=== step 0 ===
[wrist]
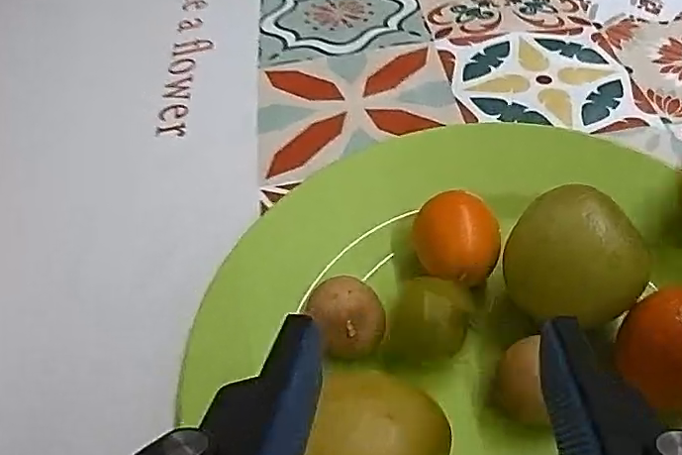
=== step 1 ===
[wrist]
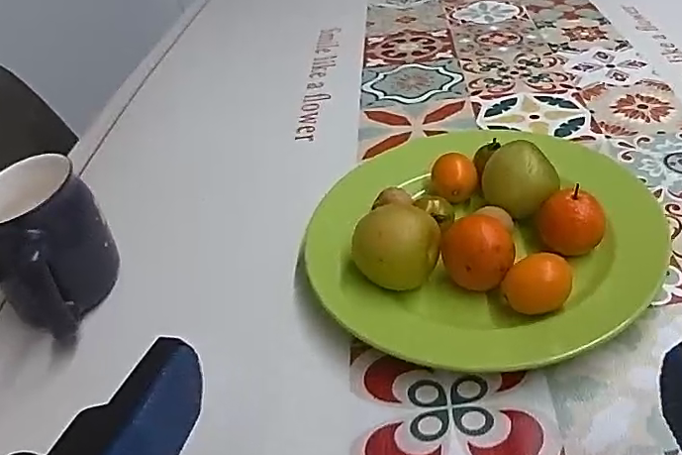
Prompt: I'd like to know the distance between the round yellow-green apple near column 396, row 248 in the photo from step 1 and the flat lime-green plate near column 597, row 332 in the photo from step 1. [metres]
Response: About 0.113 m.

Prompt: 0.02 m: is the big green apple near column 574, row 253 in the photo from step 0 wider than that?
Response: yes

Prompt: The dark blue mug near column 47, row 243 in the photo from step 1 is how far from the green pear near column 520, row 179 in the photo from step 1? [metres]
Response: I'd say 0.289 m.

